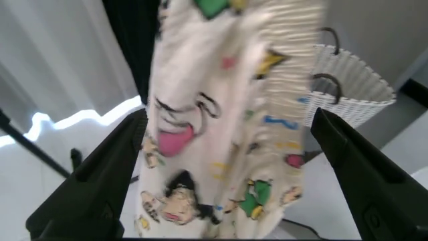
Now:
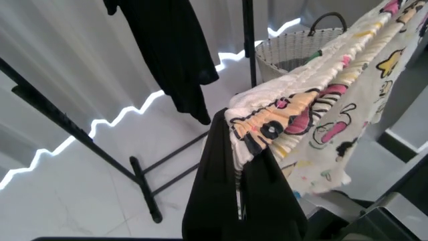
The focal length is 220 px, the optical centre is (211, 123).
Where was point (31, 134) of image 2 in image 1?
out of view
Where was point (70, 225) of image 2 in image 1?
out of view
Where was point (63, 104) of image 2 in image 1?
out of view
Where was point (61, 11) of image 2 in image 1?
out of view
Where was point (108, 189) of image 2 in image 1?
[34, 185]
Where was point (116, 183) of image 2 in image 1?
[46, 179]
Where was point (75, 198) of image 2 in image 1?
out of view
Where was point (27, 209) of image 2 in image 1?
out of view
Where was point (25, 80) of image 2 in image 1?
out of view
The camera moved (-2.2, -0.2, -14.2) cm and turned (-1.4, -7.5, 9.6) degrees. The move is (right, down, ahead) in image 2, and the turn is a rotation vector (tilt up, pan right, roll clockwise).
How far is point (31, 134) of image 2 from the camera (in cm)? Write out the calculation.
In image 1: out of view, so can't triangulate
Depth by eye ≈ 100.5 cm
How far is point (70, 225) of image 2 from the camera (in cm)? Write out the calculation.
In image 1: out of view, so can't triangulate
Depth by eye ≈ 104.9 cm
